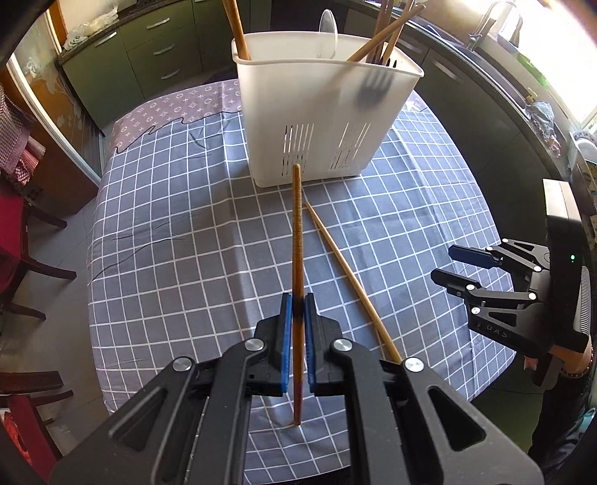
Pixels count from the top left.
In terms of distance to the camera, which is greater: point x=262, y=365 or point x=215, y=280?
Point x=215, y=280 is further away.

In terms of distance to the camera, which is greater: point x=312, y=340 or point x=455, y=155?
Point x=455, y=155 is further away.

In terms of distance to the camera, which is greater: point x=359, y=112 or point x=438, y=82?
Point x=438, y=82 is further away.

Please give distance of point x=438, y=82 from point x=312, y=340.
It's about 88.0 cm.

Tell me the distance from the viewpoint to point x=130, y=292.
20.0 cm.

dist point x=130, y=292 to point x=359, y=112?
Somewhere around 28.5 cm.

